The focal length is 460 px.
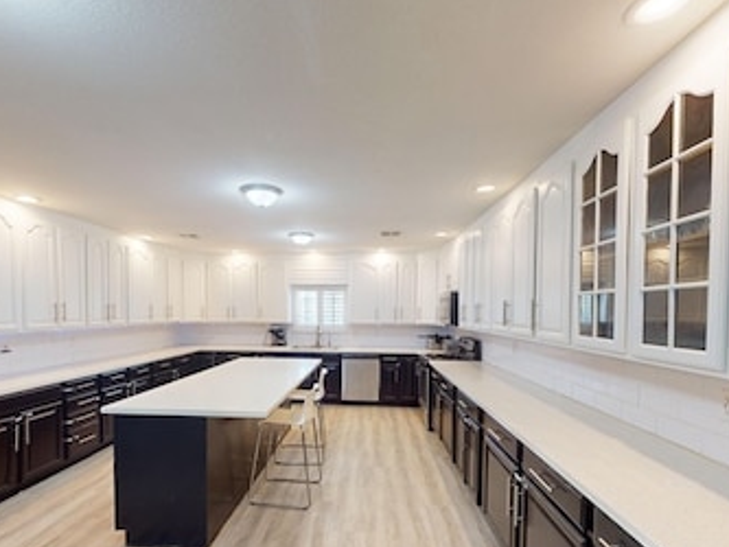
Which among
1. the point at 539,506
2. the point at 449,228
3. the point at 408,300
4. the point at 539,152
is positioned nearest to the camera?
the point at 539,506

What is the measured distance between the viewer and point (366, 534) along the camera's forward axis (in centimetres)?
284

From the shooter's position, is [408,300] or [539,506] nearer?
[539,506]

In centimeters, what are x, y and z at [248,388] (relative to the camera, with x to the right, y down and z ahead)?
(-88, 87, 333)

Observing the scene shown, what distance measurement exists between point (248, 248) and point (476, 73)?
17.7ft

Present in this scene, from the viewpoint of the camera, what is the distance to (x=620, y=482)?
5.21 feet

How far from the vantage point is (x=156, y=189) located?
3.61 metres

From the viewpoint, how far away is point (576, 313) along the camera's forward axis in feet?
7.91

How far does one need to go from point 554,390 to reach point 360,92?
244 cm

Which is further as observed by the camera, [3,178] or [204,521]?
[3,178]

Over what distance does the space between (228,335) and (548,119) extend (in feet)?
21.1

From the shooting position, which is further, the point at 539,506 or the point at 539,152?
the point at 539,152

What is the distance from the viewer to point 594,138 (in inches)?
94.1

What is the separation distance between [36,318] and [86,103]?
2.78 metres

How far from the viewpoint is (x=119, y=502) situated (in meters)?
2.62

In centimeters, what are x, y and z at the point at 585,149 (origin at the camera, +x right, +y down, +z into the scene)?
(109, -59, 248)

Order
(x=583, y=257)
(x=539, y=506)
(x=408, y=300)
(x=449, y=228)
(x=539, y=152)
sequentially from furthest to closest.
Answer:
(x=408, y=300), (x=449, y=228), (x=539, y=152), (x=583, y=257), (x=539, y=506)

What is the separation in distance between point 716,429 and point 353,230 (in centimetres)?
415

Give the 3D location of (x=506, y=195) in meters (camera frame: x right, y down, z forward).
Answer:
(1.11, -0.58, 3.86)

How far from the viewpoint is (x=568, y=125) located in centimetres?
253

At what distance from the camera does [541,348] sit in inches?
143

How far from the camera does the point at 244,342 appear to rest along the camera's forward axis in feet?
24.9

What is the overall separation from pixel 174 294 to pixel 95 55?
17.4 feet
